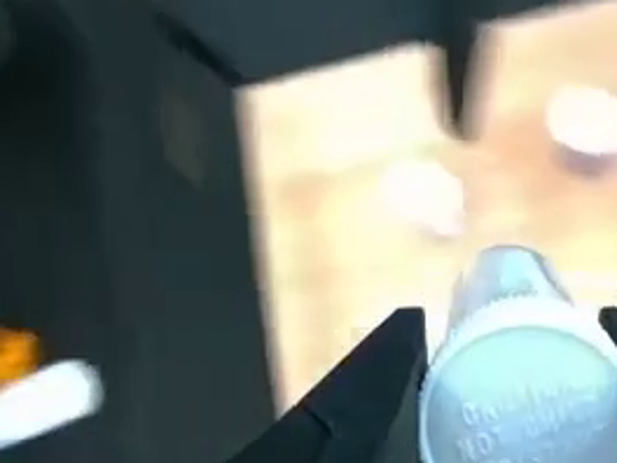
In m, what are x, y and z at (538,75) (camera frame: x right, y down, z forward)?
(0.119, -0.081, 0.377)

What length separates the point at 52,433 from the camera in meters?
0.49

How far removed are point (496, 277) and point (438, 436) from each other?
0.04m

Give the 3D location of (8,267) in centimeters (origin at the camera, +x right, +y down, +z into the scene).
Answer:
(-18.6, 2.3, 52.9)

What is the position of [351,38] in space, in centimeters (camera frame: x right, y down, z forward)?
(2.8, -11.9, 46.9)

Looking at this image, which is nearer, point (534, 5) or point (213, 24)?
point (534, 5)

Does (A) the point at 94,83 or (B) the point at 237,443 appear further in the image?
(A) the point at 94,83

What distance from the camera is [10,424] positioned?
0.47 metres

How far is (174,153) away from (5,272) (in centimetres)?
13.4

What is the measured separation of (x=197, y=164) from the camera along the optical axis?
1.616 feet

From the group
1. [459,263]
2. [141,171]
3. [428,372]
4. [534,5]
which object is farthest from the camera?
[141,171]

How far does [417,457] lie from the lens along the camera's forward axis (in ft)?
0.28

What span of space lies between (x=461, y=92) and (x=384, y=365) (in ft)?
0.23

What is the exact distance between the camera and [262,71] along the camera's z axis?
1.602 feet

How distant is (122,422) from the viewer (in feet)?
1.56

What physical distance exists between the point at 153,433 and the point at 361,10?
281 millimetres

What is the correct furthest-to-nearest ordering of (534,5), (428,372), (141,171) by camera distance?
(141,171), (534,5), (428,372)

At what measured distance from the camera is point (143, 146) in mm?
510

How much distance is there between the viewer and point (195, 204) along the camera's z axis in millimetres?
487

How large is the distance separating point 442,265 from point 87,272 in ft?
0.78

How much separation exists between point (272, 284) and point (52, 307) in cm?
17.1

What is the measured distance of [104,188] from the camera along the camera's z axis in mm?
514

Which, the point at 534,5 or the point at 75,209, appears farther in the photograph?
the point at 75,209
